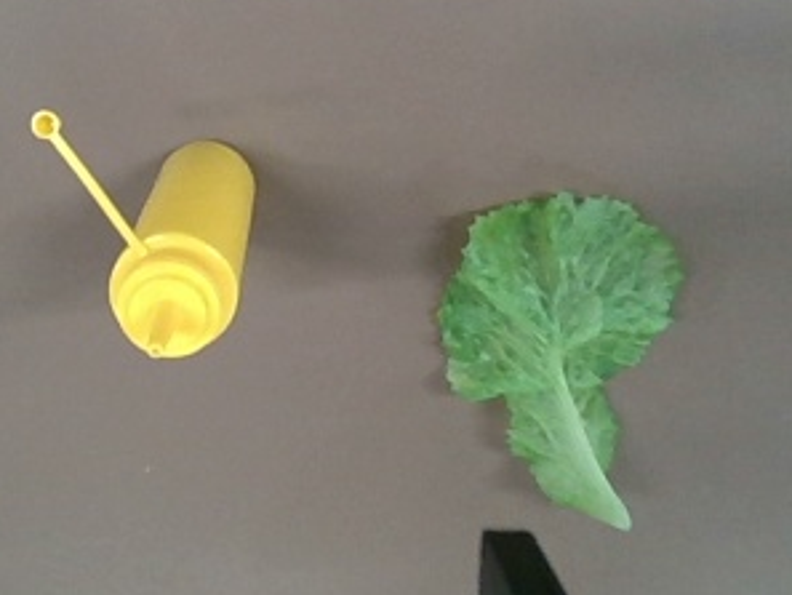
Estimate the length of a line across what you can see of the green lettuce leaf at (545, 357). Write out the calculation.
True size: about 13.5 cm
Opposite edges: (524, 460), (580, 199)
Size in the image = sqrt((580 - 524)^2 + (460 - 199)^2) = 267 px
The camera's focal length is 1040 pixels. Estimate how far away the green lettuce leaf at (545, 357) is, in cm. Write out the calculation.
Distance = focal length * true size / size in the image = 1040 * 13.5 / 267 = 52.6 cm
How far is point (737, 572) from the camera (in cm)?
55.5
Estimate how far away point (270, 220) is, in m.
0.51
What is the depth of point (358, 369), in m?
0.53
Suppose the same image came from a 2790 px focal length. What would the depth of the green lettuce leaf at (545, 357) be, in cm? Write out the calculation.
Distance = focal length * true size / size in the image = 2790 * 13.5 / 267 = 141.1 cm
